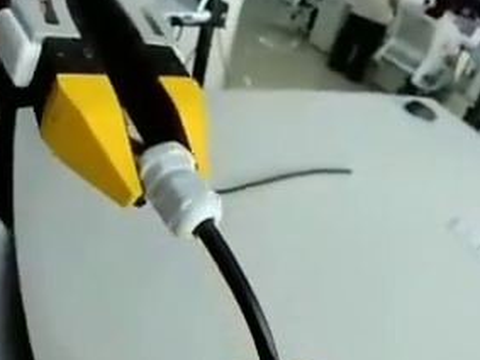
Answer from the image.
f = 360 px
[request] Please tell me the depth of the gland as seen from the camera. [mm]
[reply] 107mm
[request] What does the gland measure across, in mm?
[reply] 18mm
